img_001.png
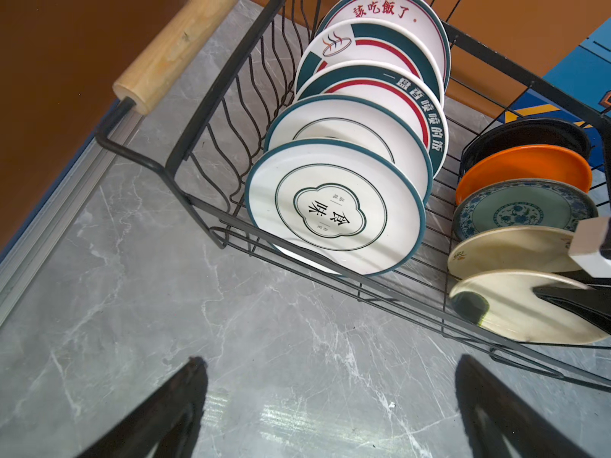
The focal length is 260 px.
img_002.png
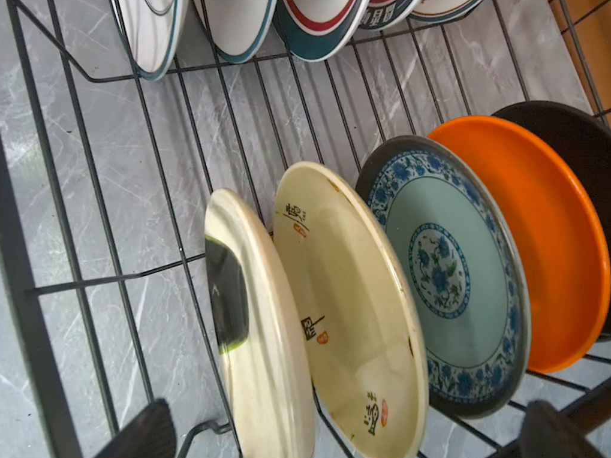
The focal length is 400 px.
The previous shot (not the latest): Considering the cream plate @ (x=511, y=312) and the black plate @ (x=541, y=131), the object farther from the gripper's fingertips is the black plate.
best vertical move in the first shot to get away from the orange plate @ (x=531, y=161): down
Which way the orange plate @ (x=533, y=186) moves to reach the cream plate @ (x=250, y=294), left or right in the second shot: left.
